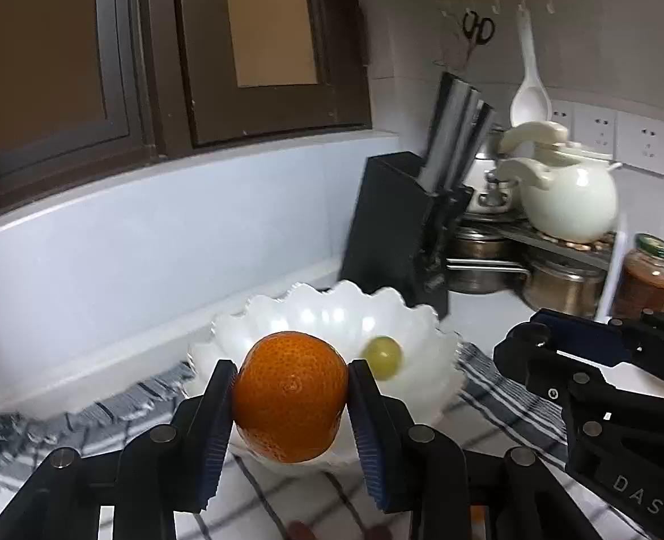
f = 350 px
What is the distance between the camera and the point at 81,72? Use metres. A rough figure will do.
0.35 m
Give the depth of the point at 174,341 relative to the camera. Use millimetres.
406 mm
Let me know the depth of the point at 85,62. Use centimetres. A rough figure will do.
34 cm
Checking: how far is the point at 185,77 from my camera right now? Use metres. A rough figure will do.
0.39 m
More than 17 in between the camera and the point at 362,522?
no
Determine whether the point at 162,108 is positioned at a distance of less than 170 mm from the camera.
no
